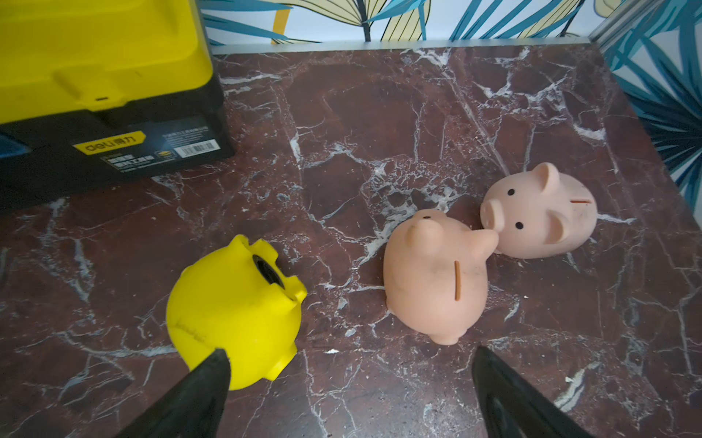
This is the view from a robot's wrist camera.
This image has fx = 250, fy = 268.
In image coordinates, the yellow piggy bank at 235,302 lies on the following side of the gripper: left.
In the image, the yellow piggy bank at 235,302 is, relative to the peach-orange piggy bank at 435,274, on the left.
